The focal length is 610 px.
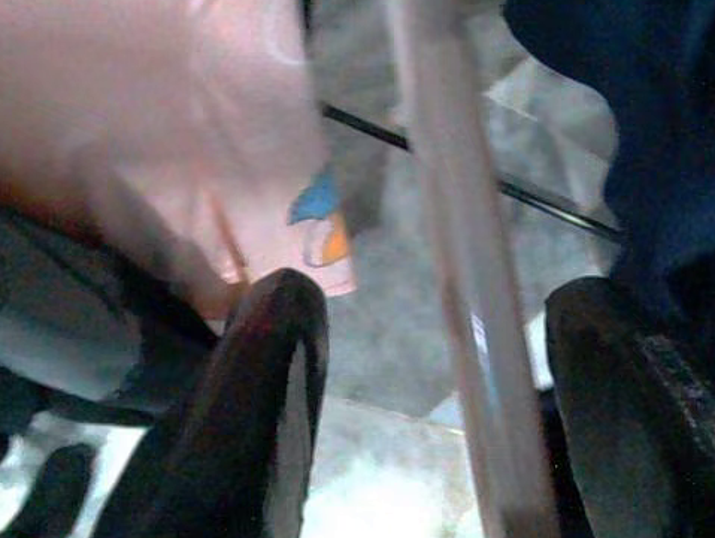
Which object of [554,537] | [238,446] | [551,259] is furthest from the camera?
[551,259]

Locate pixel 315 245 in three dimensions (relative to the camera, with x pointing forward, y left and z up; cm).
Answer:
(50.0, 3.3, 1.9)

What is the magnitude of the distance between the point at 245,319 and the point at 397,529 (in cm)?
68.8

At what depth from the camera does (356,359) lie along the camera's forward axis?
2.460ft

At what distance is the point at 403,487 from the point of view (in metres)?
0.710

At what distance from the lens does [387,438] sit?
72.5cm

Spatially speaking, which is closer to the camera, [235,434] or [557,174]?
[235,434]

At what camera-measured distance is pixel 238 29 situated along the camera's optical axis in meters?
0.319

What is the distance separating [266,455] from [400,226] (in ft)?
2.424

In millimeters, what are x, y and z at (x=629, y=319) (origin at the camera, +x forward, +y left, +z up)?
(76, -35, -6)

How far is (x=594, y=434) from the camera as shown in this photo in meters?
0.081

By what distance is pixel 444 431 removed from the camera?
0.724m

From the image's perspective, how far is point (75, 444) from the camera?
2.487 ft

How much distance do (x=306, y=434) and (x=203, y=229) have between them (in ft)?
1.202

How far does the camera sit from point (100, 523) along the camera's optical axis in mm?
60

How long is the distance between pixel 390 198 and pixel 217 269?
38.0 cm

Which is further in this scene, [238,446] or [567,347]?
[567,347]

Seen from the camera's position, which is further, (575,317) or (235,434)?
(575,317)

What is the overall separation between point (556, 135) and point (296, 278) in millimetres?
816

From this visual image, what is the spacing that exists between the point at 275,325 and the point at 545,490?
4.6 cm

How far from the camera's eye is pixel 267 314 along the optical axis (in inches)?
3.20

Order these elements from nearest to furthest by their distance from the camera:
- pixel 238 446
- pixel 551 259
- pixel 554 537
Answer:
pixel 238 446
pixel 554 537
pixel 551 259

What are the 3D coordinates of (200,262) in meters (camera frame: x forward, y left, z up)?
(0.456, 0.115, 0.005)
